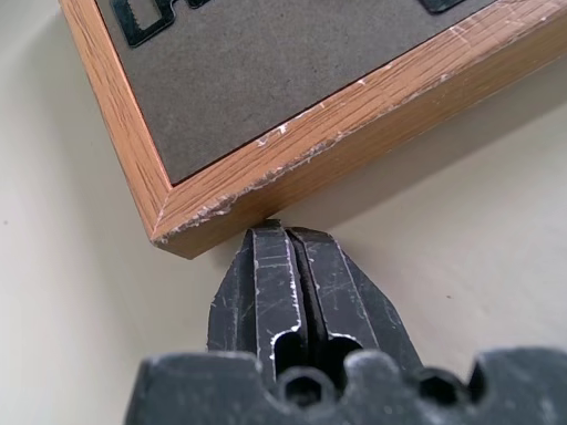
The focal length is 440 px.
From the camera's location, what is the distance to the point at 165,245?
0.10 m

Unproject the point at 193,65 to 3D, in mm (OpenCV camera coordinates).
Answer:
(-21, -35, 103)

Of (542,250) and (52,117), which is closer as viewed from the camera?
(542,250)

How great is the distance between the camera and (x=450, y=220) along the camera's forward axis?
0.10 meters

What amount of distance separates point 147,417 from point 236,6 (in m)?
0.09

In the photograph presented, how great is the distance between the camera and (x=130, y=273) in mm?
122

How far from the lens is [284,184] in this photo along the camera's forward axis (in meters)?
0.09

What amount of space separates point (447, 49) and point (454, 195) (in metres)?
0.03

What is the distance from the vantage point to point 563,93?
106 mm

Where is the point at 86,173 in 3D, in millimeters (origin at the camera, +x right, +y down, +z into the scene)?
(-64, -13, 138)

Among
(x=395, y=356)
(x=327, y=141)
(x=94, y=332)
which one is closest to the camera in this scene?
(x=395, y=356)

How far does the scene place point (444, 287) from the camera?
10.0cm

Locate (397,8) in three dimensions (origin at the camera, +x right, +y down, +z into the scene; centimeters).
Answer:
(2.3, -4.2, 9.3)

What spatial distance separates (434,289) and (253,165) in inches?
1.95

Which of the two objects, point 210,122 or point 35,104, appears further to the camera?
point 35,104

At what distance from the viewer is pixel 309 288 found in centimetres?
7.7

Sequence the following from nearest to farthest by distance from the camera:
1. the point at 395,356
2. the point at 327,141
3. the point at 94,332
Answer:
the point at 395,356
the point at 327,141
the point at 94,332

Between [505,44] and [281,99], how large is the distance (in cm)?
4.4

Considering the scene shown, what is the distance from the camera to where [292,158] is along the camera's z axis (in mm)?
89

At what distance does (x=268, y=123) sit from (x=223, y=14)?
0.108 ft

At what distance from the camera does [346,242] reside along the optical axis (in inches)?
4.33

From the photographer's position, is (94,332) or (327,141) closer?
(327,141)

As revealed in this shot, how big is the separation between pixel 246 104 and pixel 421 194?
0.154 feet
